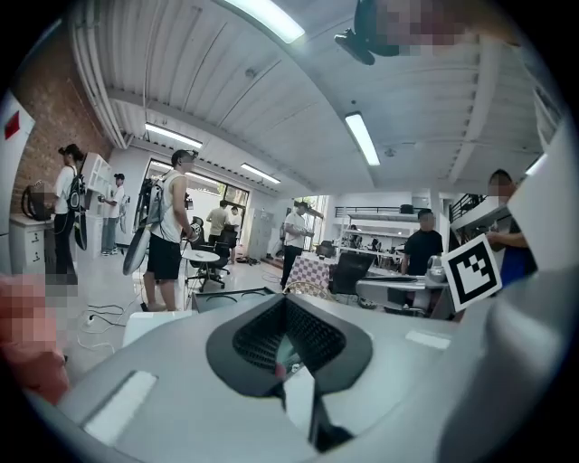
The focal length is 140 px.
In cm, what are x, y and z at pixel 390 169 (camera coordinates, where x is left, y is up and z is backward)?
(-235.7, 135.7, -250.3)

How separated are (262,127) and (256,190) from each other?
306.3cm

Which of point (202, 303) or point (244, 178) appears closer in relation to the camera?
point (202, 303)

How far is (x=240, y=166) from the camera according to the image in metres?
3.902

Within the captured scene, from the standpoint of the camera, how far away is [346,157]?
2575mm

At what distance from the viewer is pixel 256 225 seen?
190.20 inches

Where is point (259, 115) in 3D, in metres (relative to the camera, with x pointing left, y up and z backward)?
(0.437, 1.878, -1.838)

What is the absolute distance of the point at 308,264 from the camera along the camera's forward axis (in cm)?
210.3

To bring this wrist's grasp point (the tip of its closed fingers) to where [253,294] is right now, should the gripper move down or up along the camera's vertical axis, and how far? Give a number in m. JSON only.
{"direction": "down", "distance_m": 0.154}

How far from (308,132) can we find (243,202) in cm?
356.0

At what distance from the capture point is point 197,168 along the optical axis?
370.4cm

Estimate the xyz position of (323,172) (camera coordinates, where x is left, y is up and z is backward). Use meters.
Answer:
(-0.997, 1.527, -3.416)

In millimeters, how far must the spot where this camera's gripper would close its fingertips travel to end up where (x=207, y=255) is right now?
1741

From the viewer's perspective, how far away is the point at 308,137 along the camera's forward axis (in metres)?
2.239

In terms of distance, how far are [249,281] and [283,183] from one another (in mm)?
3418

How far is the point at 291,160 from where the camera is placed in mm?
3157

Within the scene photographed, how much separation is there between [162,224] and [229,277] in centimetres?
213.7

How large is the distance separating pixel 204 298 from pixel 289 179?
4.374 meters

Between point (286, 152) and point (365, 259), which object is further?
point (286, 152)

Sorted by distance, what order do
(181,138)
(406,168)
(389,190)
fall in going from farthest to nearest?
1. (389,190)
2. (406,168)
3. (181,138)

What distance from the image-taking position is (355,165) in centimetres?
273.7

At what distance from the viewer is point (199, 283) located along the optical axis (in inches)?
83.32

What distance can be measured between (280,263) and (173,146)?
191.32 inches

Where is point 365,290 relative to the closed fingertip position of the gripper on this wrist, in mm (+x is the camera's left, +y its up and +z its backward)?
(-104, -34, -58)

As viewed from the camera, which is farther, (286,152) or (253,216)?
(253,216)

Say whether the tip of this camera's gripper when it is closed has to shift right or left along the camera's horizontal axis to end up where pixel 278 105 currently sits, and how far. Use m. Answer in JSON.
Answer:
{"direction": "left", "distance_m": 0.121}

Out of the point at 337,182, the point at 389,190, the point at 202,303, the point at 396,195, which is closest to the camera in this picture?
the point at 202,303
